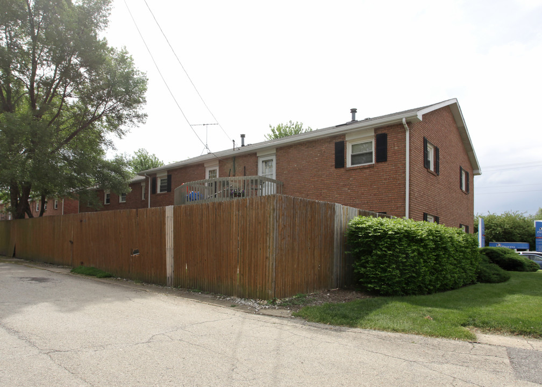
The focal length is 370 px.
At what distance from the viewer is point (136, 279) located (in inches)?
422

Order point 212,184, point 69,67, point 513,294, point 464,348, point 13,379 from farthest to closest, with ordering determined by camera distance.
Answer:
point 69,67 > point 212,184 > point 513,294 > point 464,348 > point 13,379

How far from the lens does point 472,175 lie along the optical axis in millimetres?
21375

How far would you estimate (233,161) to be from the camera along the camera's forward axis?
17938 millimetres

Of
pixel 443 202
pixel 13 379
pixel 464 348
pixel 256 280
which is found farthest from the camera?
pixel 443 202

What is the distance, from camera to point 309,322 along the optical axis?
6.24 m

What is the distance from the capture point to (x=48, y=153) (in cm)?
1880

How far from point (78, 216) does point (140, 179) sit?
1168cm

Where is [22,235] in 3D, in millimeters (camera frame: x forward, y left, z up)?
(17828, 11975, -2037)

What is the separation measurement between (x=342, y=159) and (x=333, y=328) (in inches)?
345

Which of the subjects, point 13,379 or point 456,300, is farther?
point 456,300

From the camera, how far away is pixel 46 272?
40.7 feet

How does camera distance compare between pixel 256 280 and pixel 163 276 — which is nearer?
pixel 256 280

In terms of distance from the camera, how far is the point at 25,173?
18.3 m

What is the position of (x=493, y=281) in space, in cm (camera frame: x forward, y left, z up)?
(1198, -723, -287)

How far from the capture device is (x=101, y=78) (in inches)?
820

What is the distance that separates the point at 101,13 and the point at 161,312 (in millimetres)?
19834

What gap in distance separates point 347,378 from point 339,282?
529 cm

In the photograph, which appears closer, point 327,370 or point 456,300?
point 327,370

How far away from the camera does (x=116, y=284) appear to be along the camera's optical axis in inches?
404

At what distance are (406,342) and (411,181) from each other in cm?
793

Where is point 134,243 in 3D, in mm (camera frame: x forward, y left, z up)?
(10914, 4043, -1469)

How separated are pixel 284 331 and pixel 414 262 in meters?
4.27
